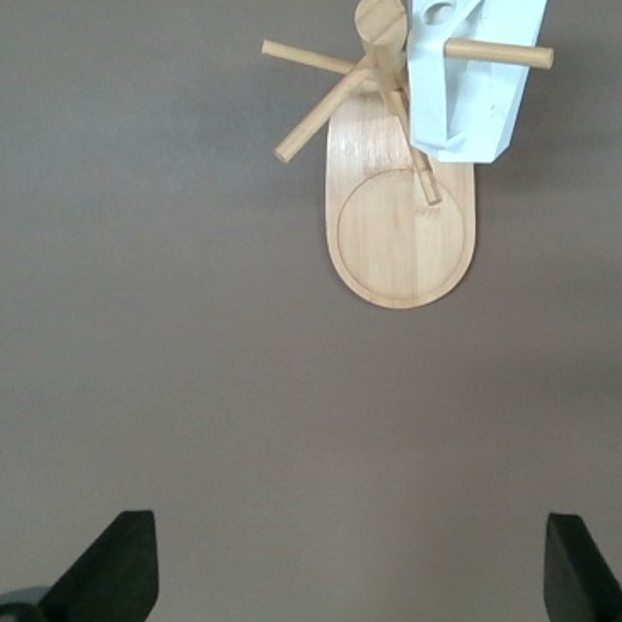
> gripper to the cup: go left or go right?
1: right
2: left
1
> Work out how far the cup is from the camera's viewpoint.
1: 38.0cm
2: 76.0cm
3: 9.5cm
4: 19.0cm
1
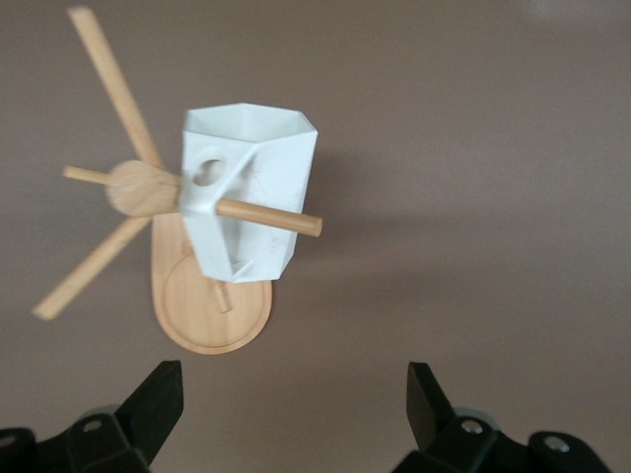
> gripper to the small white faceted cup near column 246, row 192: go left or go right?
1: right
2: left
2
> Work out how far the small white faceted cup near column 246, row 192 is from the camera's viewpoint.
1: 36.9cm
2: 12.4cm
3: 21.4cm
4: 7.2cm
3
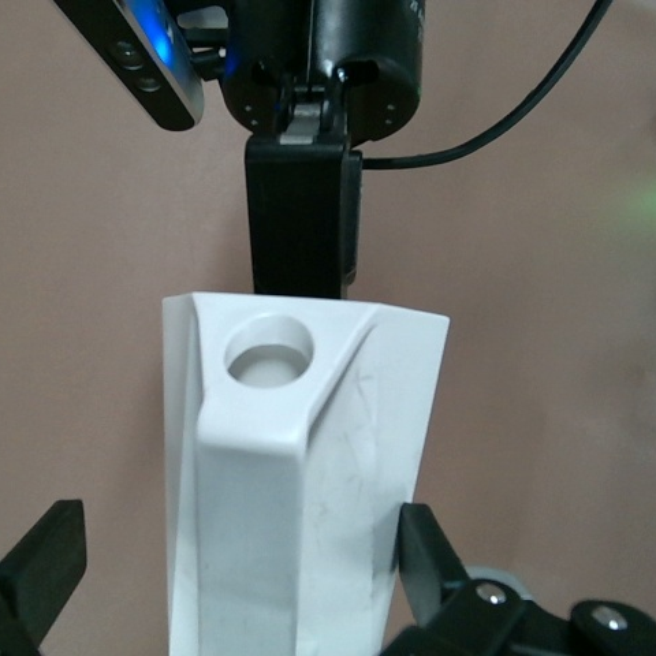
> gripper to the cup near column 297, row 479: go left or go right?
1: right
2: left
1
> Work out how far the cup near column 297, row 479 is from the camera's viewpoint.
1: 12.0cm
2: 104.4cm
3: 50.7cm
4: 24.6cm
1
